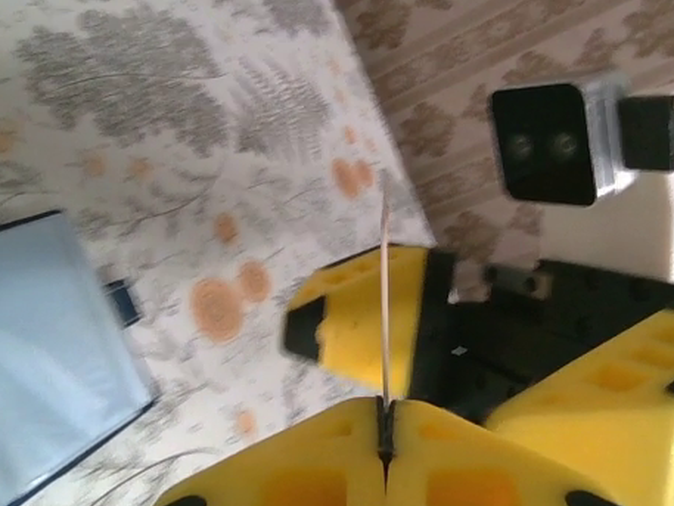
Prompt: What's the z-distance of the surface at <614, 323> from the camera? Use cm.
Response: 17.1

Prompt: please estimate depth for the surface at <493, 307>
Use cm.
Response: 22.0

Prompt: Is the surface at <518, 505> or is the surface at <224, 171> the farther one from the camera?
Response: surface at <224, 171>

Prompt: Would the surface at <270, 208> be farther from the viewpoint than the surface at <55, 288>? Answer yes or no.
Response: yes

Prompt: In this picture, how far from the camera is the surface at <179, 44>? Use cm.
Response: 38.7

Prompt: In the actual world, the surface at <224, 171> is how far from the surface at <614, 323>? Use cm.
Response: 27.8

